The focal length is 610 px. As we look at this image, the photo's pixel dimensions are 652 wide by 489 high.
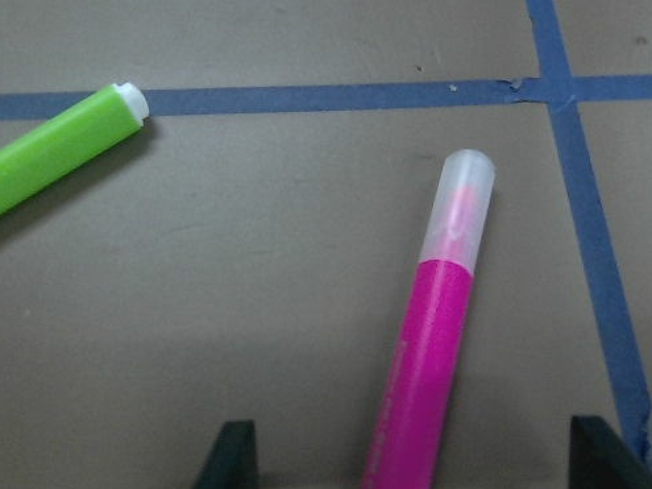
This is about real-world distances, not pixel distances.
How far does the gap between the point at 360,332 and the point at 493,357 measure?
1.44 inches

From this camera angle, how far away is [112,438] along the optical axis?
16.1 centimetres

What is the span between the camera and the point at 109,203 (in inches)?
7.34

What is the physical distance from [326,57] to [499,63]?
0.193 ft

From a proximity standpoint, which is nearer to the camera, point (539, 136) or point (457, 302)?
point (457, 302)

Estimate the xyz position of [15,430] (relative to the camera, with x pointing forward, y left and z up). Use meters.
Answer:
(0.163, 0.079, -0.047)

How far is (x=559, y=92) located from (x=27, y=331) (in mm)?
176

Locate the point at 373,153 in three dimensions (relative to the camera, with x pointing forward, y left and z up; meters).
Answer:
(0.190, -0.015, 0.028)

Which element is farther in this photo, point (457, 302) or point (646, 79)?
point (646, 79)

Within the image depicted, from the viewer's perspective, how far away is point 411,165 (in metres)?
0.188

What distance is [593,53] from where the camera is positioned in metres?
0.202

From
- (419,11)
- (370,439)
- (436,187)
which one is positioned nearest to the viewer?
(370,439)

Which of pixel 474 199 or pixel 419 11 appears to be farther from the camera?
pixel 419 11

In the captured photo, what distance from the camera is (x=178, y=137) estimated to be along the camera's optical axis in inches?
7.66

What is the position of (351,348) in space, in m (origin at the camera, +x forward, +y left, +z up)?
(0.167, -0.007, -0.028)

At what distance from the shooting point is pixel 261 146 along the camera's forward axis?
19.2cm

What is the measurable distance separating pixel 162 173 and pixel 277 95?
0.044 metres

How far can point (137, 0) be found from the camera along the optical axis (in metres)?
0.217

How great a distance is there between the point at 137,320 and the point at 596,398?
12.5 cm

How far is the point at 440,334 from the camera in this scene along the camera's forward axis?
156mm

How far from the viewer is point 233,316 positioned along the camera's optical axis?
172mm

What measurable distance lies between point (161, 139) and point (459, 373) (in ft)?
0.376

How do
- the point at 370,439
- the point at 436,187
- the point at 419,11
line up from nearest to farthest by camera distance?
1. the point at 370,439
2. the point at 436,187
3. the point at 419,11
